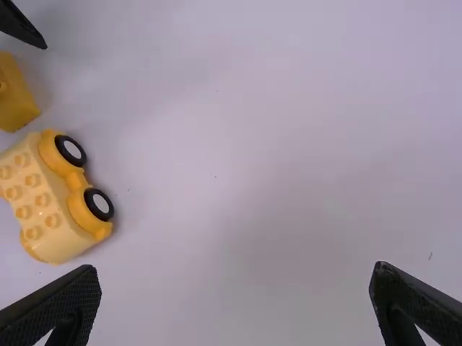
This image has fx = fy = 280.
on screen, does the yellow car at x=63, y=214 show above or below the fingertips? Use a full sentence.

The yellow car at x=63, y=214 appears above the fingertips in the image.

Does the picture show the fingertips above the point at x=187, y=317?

Yes.

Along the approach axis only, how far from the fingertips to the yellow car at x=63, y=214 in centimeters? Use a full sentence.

In the gripper's forward direction, the gap from the tips to the yellow car at x=63, y=214 measures 8.7 centimetres.

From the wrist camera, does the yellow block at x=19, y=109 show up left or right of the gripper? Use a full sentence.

To center on the yellow block at x=19, y=109, the arm must translate left.

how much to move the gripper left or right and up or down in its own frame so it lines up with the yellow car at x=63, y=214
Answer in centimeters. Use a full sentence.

To line the gripper up with the yellow car at x=63, y=214 in its own frame, it should move 11.4 centimetres to the left and 3.2 centimetres down.

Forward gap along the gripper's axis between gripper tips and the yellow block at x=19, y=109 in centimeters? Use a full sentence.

The yellow block at x=19, y=109 lies ahead of the gripper tips, along the gripper axis, by 15.5 centimetres.

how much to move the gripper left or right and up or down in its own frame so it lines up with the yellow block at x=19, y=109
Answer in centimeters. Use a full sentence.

To line the gripper up with the yellow block at x=19, y=109 in its own frame, it should move 17.2 centimetres to the left and 2.3 centimetres up.

